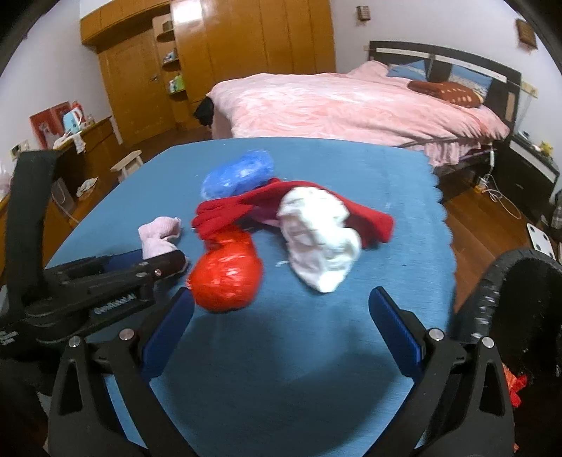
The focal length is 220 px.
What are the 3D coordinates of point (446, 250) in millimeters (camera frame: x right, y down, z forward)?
(172, 20, 177)

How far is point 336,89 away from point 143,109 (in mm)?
3181

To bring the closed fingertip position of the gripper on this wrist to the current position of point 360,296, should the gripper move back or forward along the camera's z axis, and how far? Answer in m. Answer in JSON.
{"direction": "forward", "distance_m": 0.023}

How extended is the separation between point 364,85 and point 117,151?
2215 millimetres

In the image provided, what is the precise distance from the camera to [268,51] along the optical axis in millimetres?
2213

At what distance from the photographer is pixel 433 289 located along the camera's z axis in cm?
14.2

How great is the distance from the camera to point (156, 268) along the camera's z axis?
136 mm

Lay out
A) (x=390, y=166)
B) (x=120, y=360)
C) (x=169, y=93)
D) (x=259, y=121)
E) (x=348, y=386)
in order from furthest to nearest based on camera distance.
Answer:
(x=169, y=93)
(x=259, y=121)
(x=390, y=166)
(x=348, y=386)
(x=120, y=360)

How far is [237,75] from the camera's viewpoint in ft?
7.600

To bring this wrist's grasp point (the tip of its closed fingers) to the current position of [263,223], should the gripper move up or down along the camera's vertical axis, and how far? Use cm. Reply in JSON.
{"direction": "up", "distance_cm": 4.4}

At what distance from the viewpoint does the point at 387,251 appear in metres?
0.179

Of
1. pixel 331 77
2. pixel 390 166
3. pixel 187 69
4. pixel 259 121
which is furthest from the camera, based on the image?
pixel 187 69

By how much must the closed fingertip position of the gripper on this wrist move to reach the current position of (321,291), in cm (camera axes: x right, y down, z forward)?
(2.7, 0.7, 1.9)

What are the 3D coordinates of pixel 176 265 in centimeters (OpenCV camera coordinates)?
(-8.6, 2.8, 16.1)

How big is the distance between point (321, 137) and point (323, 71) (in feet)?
10.329

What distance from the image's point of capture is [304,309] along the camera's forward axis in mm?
151

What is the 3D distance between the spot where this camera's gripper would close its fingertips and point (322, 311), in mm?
40

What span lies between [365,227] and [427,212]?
115mm

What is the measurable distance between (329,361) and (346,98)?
72.4 centimetres

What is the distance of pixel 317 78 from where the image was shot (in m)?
1.300

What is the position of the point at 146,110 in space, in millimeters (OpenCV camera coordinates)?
(-2103, -1861, 2466)

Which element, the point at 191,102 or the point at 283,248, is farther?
the point at 191,102

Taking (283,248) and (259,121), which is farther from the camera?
(259,121)

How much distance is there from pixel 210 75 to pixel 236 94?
7.596 ft

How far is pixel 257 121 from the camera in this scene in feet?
1.656

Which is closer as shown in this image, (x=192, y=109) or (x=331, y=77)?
(x=331, y=77)

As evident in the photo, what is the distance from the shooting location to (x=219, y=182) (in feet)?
0.738
